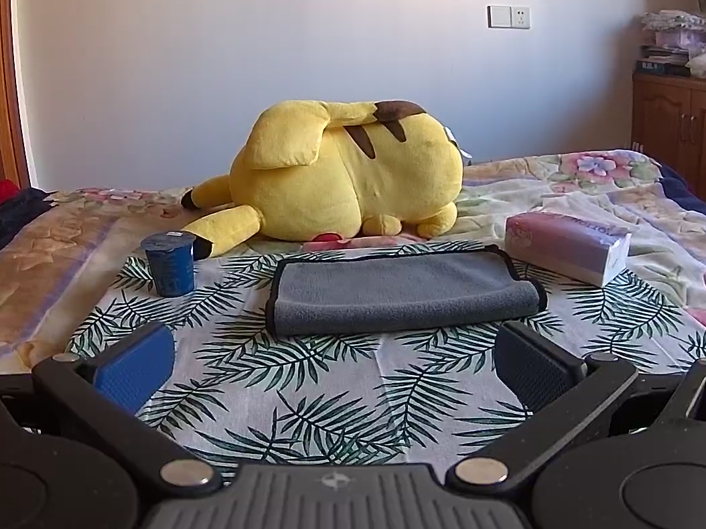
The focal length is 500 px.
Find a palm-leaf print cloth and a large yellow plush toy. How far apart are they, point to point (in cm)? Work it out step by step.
Palm-leaf print cloth: at (398, 398), depth: about 38.1 cm
Large yellow plush toy: at (316, 168), depth: about 75.2 cm
Gap in the image plane: about 22.9 cm
Depth gap = 75.2 - 38.1 = 37.1 cm
Distance = sqrt(gap in the image plane^2 + depth gap^2) = sqrt(22.9^2 + 37.1^2) = 43.6 cm
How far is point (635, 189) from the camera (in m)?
0.932
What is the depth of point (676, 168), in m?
1.527
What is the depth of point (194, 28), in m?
1.637
